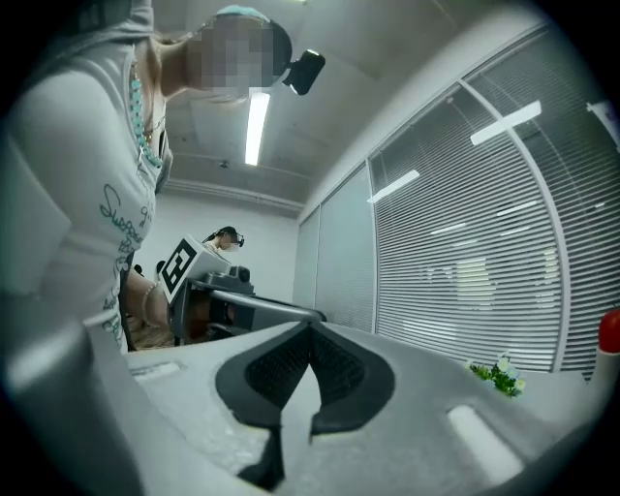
| the strip light @ column 258, row 126 depth estimate | 151 centimeters |
| depth reading for the surface at column 368, row 322 | 109 centimeters |
| Euclidean the surface at column 433, row 310–the strip light @ column 258, row 126 | 253 centimeters |
| the surface at column 264, row 277 to the surface at column 237, row 218 dist | 149 centimeters |
